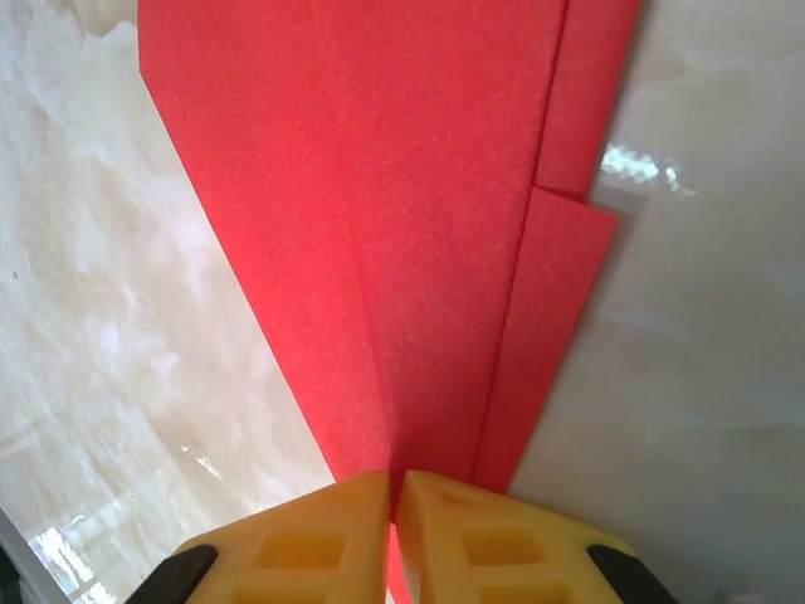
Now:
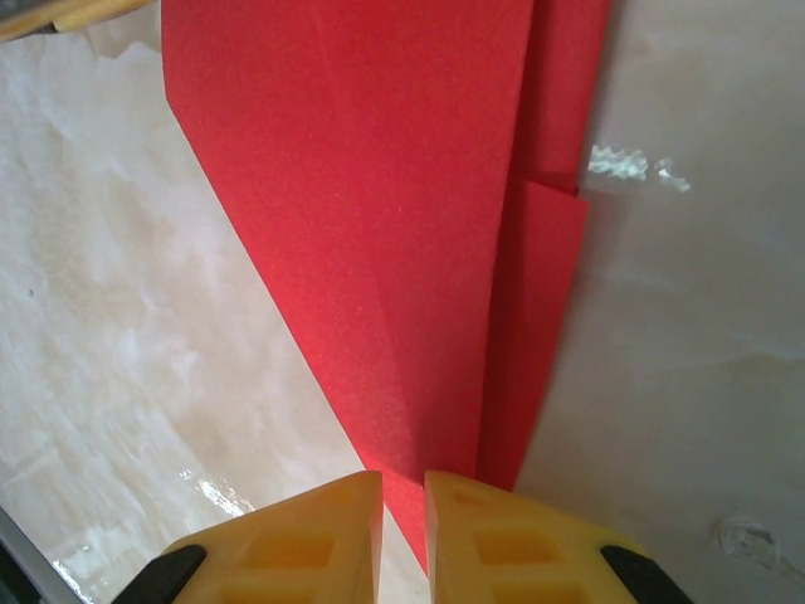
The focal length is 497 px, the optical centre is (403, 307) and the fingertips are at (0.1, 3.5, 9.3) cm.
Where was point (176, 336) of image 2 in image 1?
[157, 335]
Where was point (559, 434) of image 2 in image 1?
[546, 478]
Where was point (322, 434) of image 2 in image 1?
[300, 450]
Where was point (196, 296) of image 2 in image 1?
[179, 296]
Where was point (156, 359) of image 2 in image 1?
[137, 356]
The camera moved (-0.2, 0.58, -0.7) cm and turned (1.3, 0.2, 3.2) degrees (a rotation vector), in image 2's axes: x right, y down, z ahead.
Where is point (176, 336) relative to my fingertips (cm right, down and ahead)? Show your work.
In image 1: (157, 335)
Lens distortion: small
Without the rotation = (157, 335) rotated by (-1.3, -0.2, -3.2) degrees = (157, 360)
Parallax in y = 360 - 336 = 24 px
Pixels from centre = 360 - 307 = 53 px
Depth = (focal length * move down - pixels from centre * move ahead) / parallax = (497 * 0.58 - 53 * (-0.7)) / 24 = (288.26 - (-37.1)) / 24 = 325.36 / 24 = 13.6 cm
Right of the camera = (x - centre x) * depth / focal length = (176 - 403) * 13.6 / 497 = -6.2 cm
Down from the camera = (y - centre y) * depth / focal length = (336 - 307) * 13.6 / 497 = 0.8 cm
Offset = (right, down, depth) - fingertips = (-6.2, 0.8, 13.6) - (0.1, 3.5, 9.3) = (-6.3, -2.7, 4.3) cm
Would closing now pinch that exact spot? no
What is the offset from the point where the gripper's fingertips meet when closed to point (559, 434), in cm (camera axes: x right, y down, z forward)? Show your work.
In image 1: (546, 478)
Lens distortion: small
Without the rotation = (546, 478) rotated by (-1.3, -0.2, -3.2) degrees = (555, 482)
Parallax in y = 482 - 434 = 48 px
Pixels from centre = 482 - 307 = 175 px
Depth = (focal length * move down - pixels from centre * move ahead) / parallax = (497 * 0.58 - 175 * (-0.7)) / 48 = (288.26 - (-122.5)) / 48 = 410.76 / 48 = 8.6 cm
Right of the camera = (x - centre x) * depth / focal length = (559 - 403) * 8.6 / 497 = 2.7 cm
Down from the camera = (y - centre y) * depth / focal length = (434 - 307) * 8.6 / 497 = 2.2 cm
Offset = (right, down, depth) - fingertips = (2.7, 2.2, 8.6) - (0.1, 3.5, 9.3) = (2.6, -1.3, -0.7) cm
Would closing now pinch that exact spot? maybe
